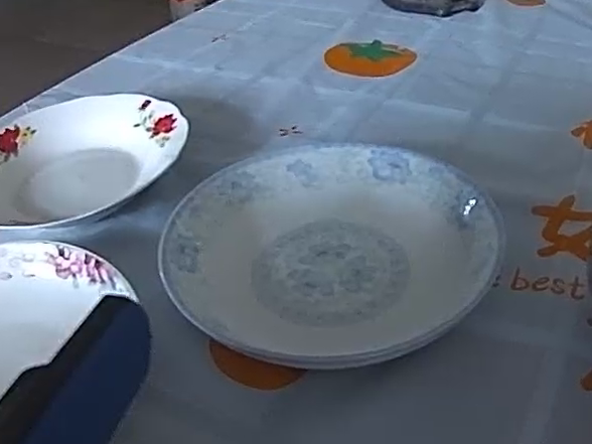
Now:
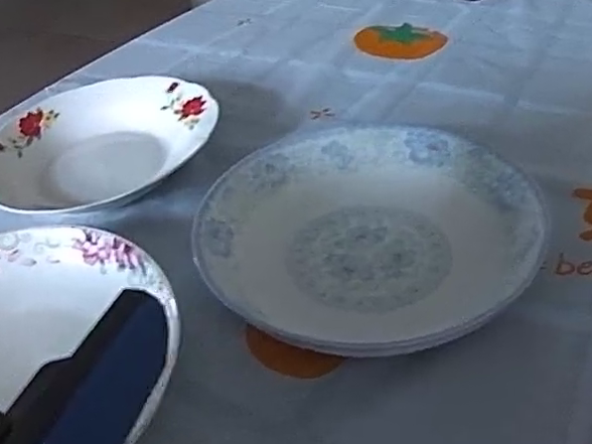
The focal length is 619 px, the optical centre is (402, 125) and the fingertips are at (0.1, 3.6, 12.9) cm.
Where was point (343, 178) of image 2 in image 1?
[308, 195]
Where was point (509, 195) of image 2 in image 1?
[467, 213]
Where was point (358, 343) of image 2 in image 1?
[317, 356]
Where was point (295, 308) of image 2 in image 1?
[257, 322]
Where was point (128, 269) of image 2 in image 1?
[98, 283]
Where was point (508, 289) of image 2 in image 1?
[462, 304]
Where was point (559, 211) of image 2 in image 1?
[515, 229]
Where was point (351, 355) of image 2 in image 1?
[310, 368]
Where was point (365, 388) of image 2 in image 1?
[328, 399]
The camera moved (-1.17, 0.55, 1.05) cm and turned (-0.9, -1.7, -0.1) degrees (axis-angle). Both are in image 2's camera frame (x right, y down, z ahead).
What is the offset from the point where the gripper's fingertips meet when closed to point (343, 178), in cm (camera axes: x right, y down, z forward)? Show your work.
In image 1: (308, 195)
Lens distortion: too large to triangulate
Estimated depth ≈ 36.4 cm
Right of the camera = (x − centre x) × depth / focal length = (343 − 402) × 36.4 / 619 = -3.5 cm
Down from the camera = (y − centre y) × depth / focal length = (178 − 125) × 36.4 / 619 = 3.1 cm
Offset = (right, down, depth) − fingertips = (-3.5, 3.1, 36.4) − (0.1, 3.6, 12.9) = (-3.6, -0.5, 23.5) cm
Would the fingertips close on that exact spot? no
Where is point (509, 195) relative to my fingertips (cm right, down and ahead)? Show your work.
In image 1: (467, 213)
Lens distortion: small
With the camera's turn undone = (467, 213) rotated by (0.9, 1.7, 0.1) degrees = (485, 204)
Shift in x = 485 − 509 = -24 px
Pixels from centre = 485 − 402 = 83 px
Depth = (focal length × move right − pixels from centre × move ahead) / shift = (619 × (-1.17) − 83 × 1.05) / (-24) = (-724.23 − 87.15) / (-24) = -811.38 / (-24) = 33.8 cm
Right of the camera = (x − centre x) × depth / focal length = (509 − 402) × 33.8 / 619 = 5.8 cm
Down from the camera = (y − centre y) × depth / focal length = (195 − 125) × 33.8 / 619 = 3.8 cm
Offset = (right, down, depth) − fingertips = (5.8, 3.8, 33.8) − (0.1, 3.6, 12.9) = (5.7, 0.2, 20.9) cm
Would the fingertips close on that exact spot? no
